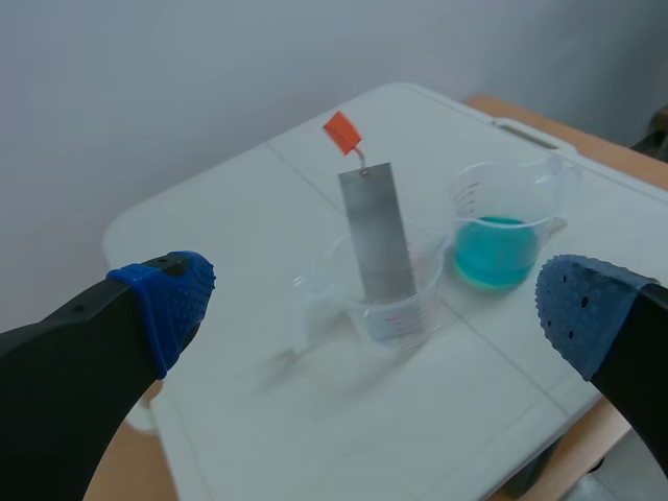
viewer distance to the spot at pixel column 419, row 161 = 55.3 centimeters
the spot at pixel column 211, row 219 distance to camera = 53.8 centimeters
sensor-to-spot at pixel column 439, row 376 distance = 34.1 centimeters
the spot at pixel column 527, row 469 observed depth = 30.8 centimeters
